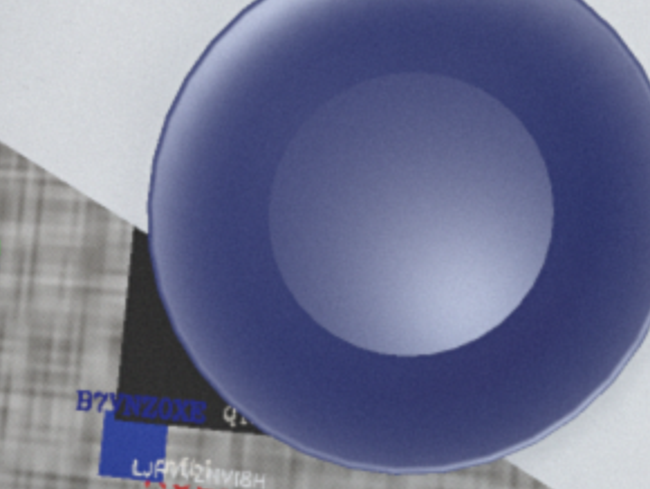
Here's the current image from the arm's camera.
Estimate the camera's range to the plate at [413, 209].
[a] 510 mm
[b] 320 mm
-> b
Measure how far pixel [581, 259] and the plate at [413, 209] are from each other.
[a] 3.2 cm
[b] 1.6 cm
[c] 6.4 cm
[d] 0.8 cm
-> c
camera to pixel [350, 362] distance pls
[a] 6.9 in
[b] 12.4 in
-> b
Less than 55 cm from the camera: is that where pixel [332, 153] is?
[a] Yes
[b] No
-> a
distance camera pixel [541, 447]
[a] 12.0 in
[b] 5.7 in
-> a
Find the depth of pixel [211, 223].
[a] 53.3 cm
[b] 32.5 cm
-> b
